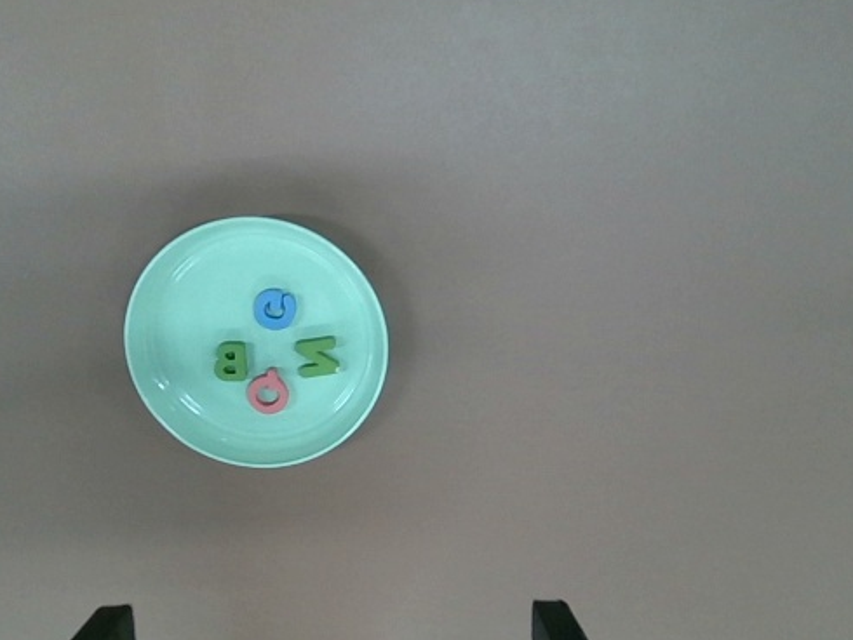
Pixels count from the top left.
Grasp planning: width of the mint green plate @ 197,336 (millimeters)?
197
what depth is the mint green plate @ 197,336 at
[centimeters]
52.9
